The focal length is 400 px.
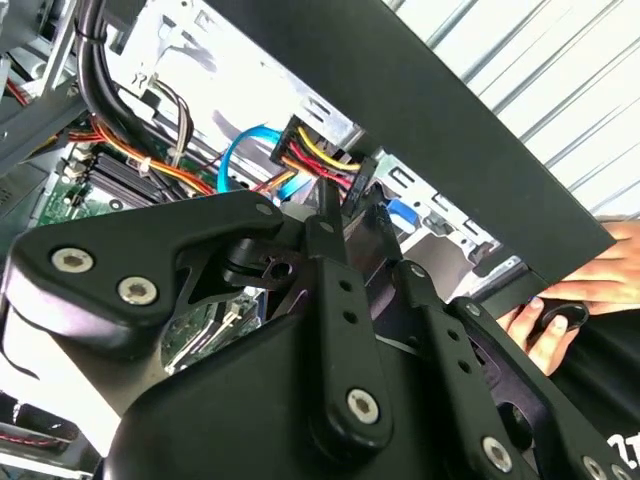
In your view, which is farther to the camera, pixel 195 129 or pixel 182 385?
pixel 195 129

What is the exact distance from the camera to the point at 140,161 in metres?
0.234

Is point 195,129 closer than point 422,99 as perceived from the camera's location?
No

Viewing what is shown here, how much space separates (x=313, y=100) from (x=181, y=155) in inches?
6.15

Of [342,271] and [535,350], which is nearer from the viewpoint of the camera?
[342,271]

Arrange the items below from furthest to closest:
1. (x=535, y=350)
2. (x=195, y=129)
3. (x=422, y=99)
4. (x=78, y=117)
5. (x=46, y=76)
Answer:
(x=535, y=350), (x=195, y=129), (x=78, y=117), (x=46, y=76), (x=422, y=99)

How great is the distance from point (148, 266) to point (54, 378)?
0.025m

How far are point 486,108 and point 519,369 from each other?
0.309 ft

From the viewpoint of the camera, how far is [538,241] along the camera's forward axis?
0.184 meters

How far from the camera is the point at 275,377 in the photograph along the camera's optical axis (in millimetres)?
70

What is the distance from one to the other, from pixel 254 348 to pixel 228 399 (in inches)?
0.49

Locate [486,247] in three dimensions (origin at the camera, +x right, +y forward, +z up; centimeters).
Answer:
(8.4, 19.8, -0.5)

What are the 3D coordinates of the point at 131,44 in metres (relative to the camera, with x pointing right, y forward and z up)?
(-0.112, 0.234, 0.116)

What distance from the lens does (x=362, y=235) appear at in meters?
0.158

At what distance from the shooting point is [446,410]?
7.5 cm

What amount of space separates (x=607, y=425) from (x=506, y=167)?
0.517 meters

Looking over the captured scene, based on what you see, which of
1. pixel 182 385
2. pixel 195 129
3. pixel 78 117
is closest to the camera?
pixel 182 385

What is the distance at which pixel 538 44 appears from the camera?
0.293 meters

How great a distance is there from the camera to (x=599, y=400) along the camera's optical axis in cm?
52.1

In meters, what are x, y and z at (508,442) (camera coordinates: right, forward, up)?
(0.034, 0.071, -0.037)

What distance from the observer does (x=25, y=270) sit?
0.206 ft

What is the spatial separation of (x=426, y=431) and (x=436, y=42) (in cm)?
29.2

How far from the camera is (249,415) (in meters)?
0.061
